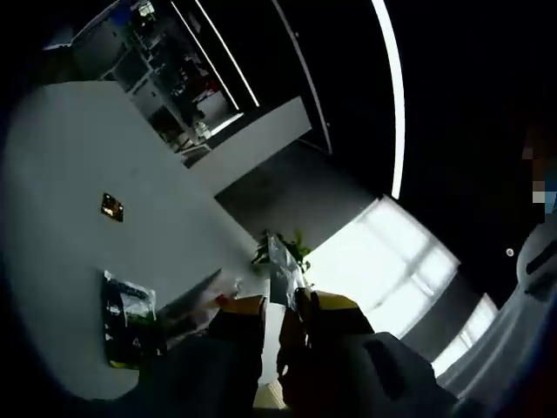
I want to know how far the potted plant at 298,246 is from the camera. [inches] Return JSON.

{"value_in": 45.6}

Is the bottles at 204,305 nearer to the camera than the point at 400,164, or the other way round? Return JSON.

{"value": "bottles at 204,305"}

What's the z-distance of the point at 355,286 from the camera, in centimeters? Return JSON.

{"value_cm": 218.6}

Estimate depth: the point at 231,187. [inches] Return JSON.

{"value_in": 146.9}

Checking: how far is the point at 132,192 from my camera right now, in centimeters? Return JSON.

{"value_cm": 38.9}

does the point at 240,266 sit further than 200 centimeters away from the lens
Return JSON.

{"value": false}

